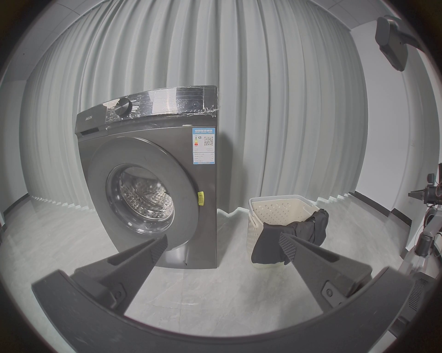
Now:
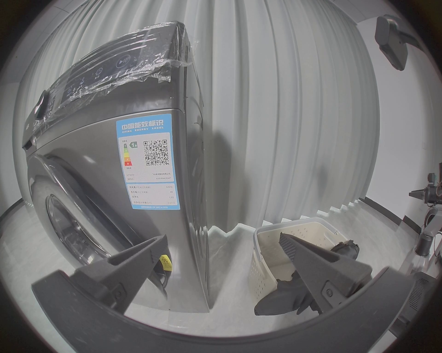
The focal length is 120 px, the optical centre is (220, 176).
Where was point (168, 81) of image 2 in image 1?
[214, 116]
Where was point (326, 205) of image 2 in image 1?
[314, 195]
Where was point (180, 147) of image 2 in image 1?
[217, 139]
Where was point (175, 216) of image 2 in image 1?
[212, 166]
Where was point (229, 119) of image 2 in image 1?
[231, 124]
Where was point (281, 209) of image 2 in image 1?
[273, 194]
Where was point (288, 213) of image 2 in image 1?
hidden
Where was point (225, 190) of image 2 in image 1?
[227, 177]
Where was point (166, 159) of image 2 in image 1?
[212, 143]
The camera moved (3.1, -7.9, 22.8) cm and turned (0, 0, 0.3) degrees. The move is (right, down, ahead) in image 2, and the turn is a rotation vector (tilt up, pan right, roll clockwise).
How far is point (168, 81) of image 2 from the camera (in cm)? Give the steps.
In image 1: (214, 116)
Lens distortion: too large to triangulate
Depth by eye: about 9.0 cm
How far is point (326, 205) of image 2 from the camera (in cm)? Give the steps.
In image 1: (314, 195)
Lens distortion: too large to triangulate
Depth by eye: about 94.6 cm
